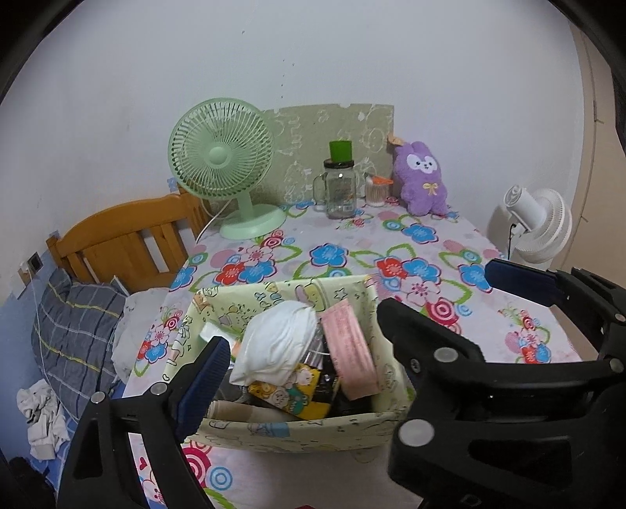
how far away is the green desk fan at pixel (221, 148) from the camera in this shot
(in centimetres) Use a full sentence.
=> The depth of the green desk fan at pixel (221, 148) is 37 cm.
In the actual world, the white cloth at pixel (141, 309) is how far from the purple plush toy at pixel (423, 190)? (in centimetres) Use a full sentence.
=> The vector from the white cloth at pixel (141, 309) to the purple plush toy at pixel (423, 190) has a length of 77 cm.
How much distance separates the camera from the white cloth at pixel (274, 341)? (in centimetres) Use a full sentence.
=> Measured from the camera, the white cloth at pixel (274, 341) is 20 cm away.
